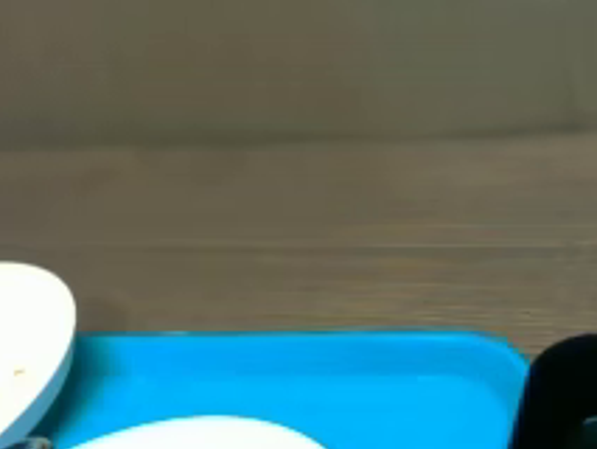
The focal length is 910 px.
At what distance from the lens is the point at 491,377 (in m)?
0.404

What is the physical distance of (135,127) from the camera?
2.728 ft

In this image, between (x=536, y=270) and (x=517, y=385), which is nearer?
(x=517, y=385)

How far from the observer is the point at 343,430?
1.352ft

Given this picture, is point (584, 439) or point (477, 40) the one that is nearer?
point (584, 439)

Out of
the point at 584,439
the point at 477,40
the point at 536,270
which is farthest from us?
the point at 477,40

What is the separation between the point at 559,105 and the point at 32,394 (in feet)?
1.269

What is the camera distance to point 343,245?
1.872 ft

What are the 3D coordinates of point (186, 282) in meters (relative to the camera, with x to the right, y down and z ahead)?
(-0.064, 0.034, 0.583)

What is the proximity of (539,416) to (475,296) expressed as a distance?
147 mm

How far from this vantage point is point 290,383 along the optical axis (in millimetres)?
456

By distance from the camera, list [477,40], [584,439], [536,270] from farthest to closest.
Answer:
[477,40] > [536,270] > [584,439]

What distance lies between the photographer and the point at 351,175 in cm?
66.1

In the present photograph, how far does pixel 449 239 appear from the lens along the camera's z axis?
543 millimetres

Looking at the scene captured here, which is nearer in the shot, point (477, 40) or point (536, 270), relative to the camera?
point (536, 270)

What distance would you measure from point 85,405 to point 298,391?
0.109 meters

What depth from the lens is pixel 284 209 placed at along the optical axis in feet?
2.097

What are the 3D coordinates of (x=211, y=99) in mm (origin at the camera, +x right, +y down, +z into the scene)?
(-68, -103, 777)

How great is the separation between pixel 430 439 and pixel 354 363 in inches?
2.68

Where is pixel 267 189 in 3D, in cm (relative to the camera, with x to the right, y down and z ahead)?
(-1.9, -2.6, 67.7)

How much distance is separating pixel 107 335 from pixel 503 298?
208mm

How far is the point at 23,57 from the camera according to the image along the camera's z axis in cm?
84.5

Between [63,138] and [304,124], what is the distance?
0.814 feet
